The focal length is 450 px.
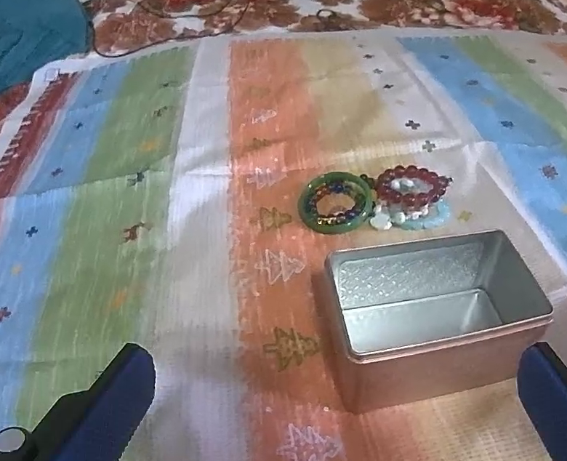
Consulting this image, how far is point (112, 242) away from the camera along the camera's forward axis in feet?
1.378

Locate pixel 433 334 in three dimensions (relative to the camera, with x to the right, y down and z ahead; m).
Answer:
(0.112, 0.080, 0.318)

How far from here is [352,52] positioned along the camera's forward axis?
72.3 centimetres

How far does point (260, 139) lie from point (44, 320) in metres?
0.324

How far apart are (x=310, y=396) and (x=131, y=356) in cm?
21.4

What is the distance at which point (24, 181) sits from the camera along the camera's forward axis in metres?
0.517

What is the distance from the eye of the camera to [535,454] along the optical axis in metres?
0.231

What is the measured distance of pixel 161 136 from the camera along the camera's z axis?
554 millimetres

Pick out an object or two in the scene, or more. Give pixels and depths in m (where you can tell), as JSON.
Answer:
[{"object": "striped cloth", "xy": [125, 211], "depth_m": 0.451}, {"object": "green bangle", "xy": [335, 202]}, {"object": "dark red bead bracelet", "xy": [413, 186]}]

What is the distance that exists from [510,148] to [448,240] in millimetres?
258

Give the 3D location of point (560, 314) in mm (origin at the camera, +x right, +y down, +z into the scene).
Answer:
(224, 70, 310)

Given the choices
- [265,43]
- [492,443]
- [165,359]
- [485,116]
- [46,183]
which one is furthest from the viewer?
[265,43]

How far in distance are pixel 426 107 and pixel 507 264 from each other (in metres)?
0.327

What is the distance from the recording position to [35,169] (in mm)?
538

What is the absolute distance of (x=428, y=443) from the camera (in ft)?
0.837

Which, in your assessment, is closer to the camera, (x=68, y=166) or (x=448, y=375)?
(x=448, y=375)

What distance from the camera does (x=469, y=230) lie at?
0.403m

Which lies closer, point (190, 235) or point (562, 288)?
point (562, 288)
